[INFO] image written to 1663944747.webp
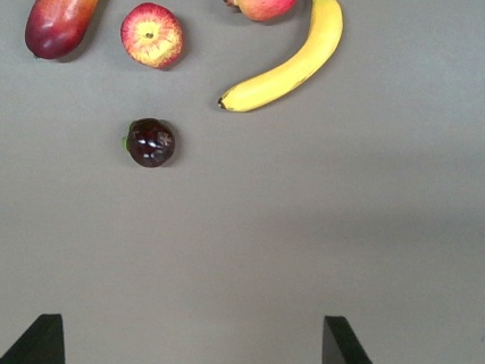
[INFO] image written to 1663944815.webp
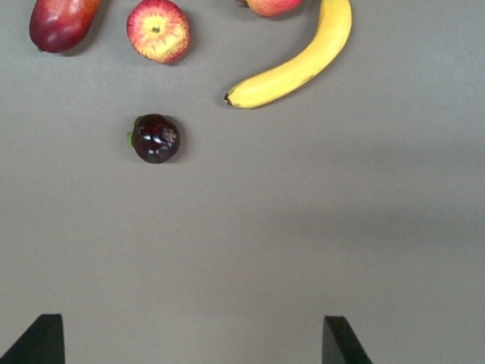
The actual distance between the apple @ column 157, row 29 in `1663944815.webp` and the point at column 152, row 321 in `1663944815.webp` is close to 15 inches.
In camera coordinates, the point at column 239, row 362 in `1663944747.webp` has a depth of 25 inches.
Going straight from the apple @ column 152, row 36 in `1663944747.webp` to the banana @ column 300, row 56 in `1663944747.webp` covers 7 inches.
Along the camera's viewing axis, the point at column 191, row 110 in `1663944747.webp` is 22 inches out.
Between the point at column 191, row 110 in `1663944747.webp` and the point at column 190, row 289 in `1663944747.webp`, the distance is 10 inches.
